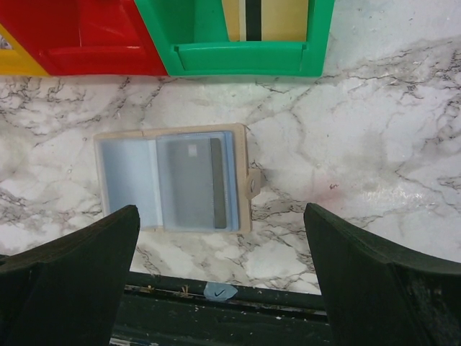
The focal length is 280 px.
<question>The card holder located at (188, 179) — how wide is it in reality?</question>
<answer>9.9 cm</answer>
